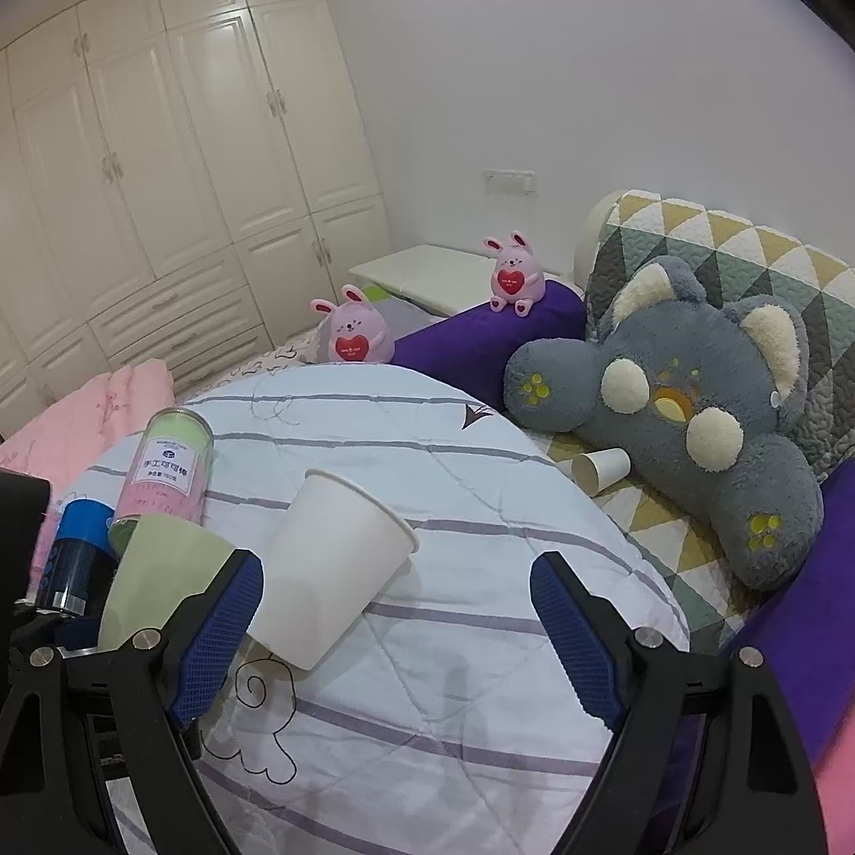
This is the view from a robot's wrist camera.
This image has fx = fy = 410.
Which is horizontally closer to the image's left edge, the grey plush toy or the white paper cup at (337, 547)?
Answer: The white paper cup.
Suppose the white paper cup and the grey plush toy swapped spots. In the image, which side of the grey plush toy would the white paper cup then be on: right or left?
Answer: Right.
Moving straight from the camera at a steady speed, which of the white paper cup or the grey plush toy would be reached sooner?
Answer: The white paper cup.
